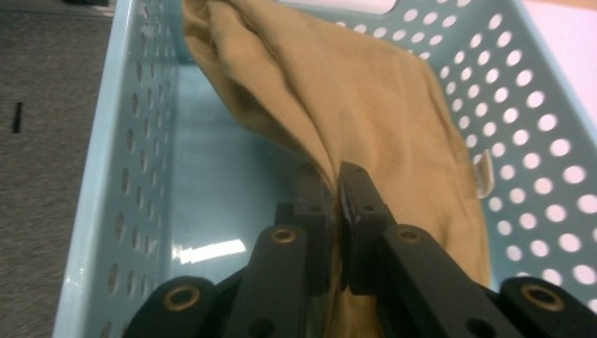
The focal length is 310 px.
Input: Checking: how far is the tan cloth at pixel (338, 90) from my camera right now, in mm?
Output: 128 millimeters.
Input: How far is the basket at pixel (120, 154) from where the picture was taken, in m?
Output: 0.096 meters.
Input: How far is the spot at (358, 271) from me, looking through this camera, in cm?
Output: 8.1 centimeters.
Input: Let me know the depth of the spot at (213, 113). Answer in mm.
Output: 195 millimeters.
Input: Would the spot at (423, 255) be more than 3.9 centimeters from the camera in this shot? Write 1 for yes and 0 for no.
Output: 1
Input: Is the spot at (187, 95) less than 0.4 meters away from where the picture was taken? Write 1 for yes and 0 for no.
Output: 1
